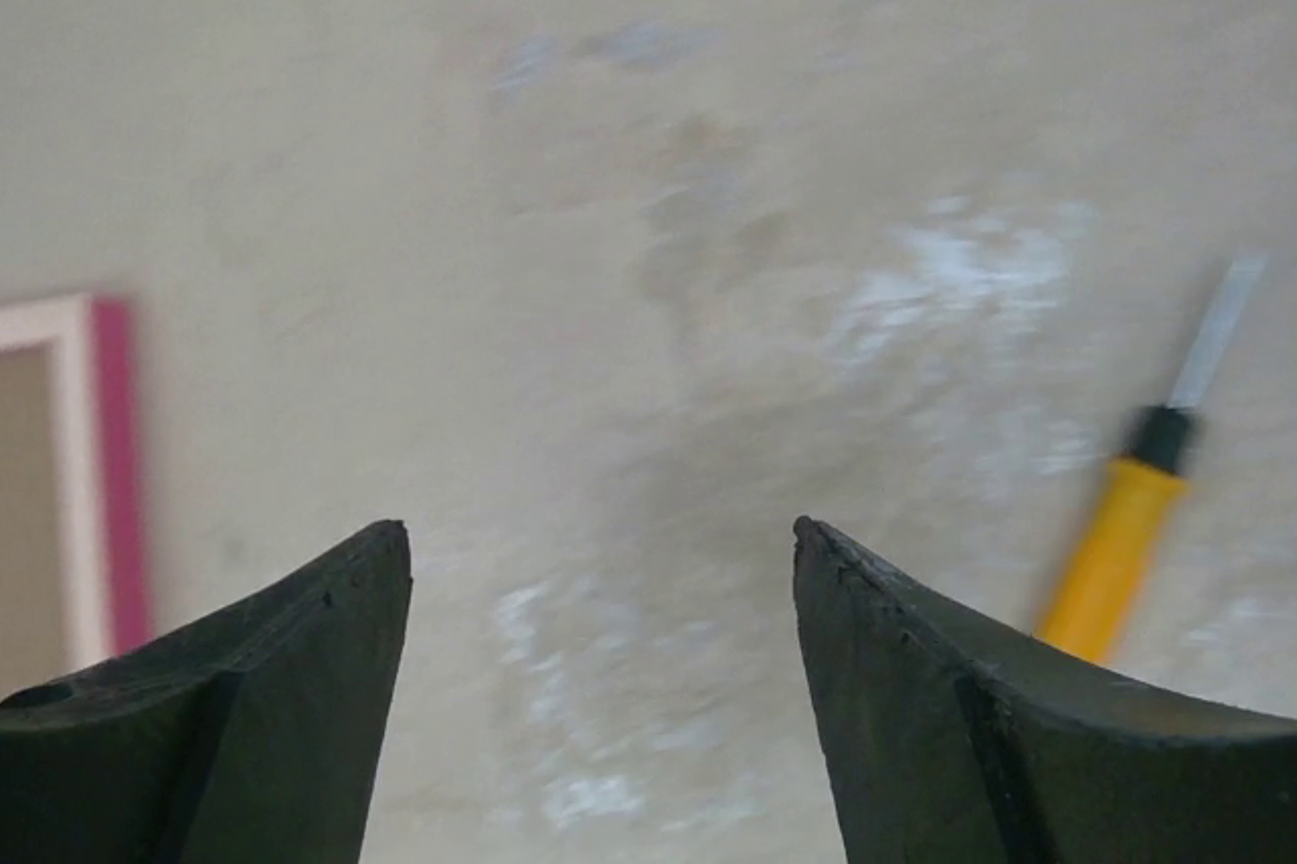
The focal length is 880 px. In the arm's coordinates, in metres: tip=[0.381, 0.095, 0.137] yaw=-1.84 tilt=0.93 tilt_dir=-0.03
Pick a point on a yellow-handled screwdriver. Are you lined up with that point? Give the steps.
Yellow-handled screwdriver: at (1144, 488)
Going straight down, the gripper lands at: (723, 507)
Offset right in the image ≈ 0.107 m
Offset up in the image ≈ 0.006 m
Image right, in the arm's axes = (cos(yaw), sin(yaw)) = (cos(-1.84), sin(-1.84)) = (-0.266, -0.964)
Image up, in the arm's axes = (-sin(yaw), cos(yaw)) = (0.964, -0.266)
Move = offset right × image right + offset up × image up = 0.107 × (-0.266, -0.964) + 0.006 × (0.964, -0.266) = (-0.023, -0.105) m
New position = tip + move = (0.381, 0.095) + (-0.023, -0.105) = (0.358, -0.010) m
Length of the move = √((-0.023)² + (-0.105)²) = 0.107 m
Lined up (within 0.02 m)? 0.107 ≥ 0.02, so no
